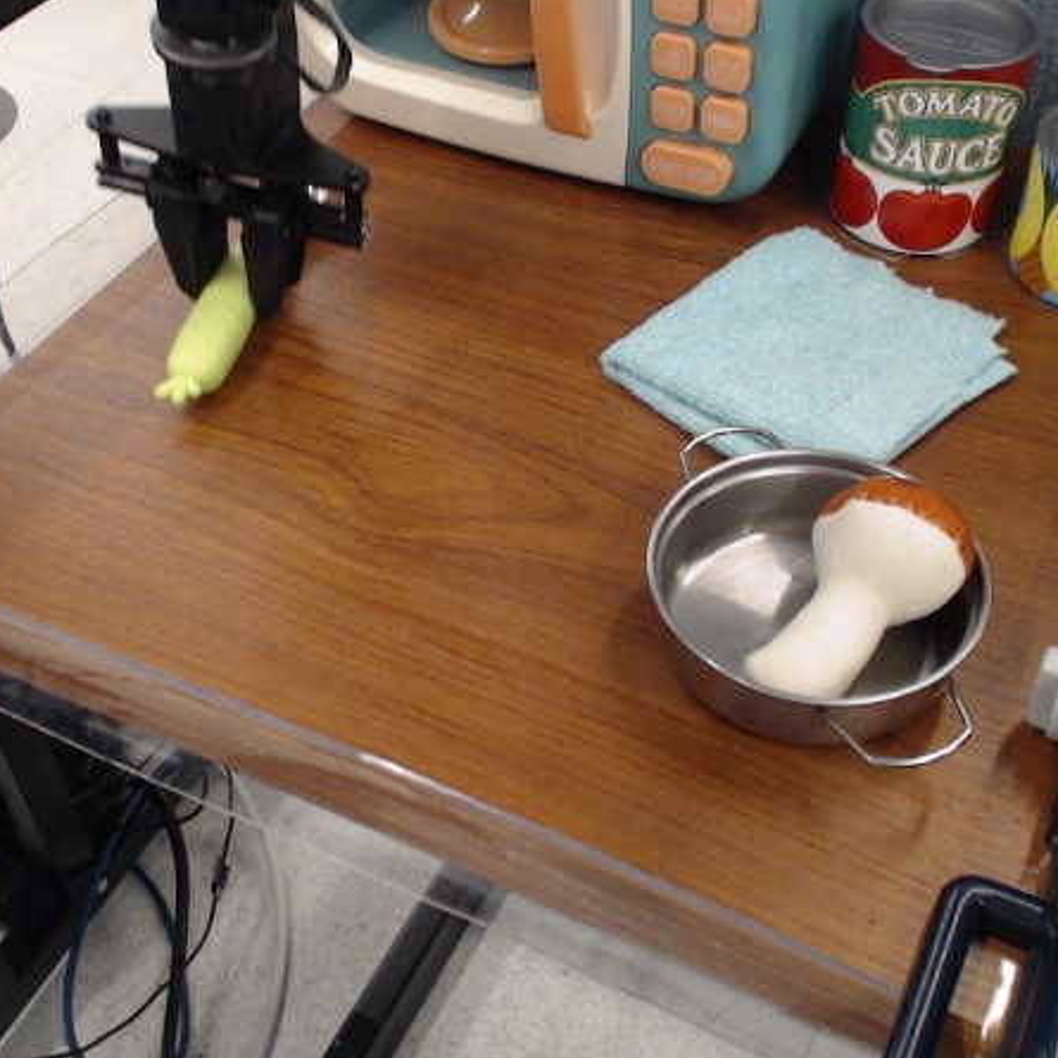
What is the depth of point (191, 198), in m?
0.518
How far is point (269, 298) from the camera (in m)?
0.537
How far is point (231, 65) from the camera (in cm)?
46.1
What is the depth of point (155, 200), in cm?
51.3
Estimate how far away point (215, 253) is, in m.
0.553
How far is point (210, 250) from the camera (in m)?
0.548
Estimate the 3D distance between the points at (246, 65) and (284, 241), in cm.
6.9
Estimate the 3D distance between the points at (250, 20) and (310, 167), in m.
0.057
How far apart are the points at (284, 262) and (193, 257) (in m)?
0.038
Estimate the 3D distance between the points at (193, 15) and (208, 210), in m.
0.084
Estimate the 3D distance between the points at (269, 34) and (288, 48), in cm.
2.8
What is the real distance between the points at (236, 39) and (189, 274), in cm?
10.6
